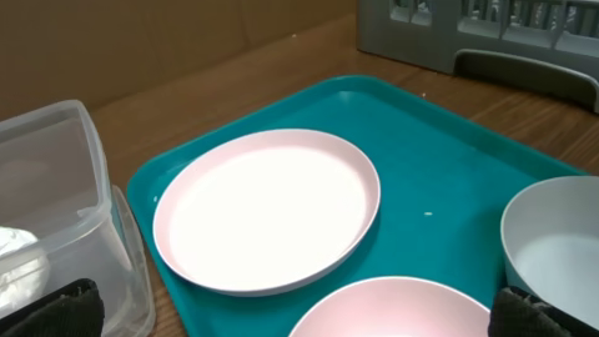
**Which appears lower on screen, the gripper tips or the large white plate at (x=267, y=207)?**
the gripper tips

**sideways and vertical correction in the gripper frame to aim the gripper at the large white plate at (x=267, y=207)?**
left by 2.6 cm; down by 11.8 cm

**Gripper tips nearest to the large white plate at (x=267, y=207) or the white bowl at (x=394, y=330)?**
the white bowl

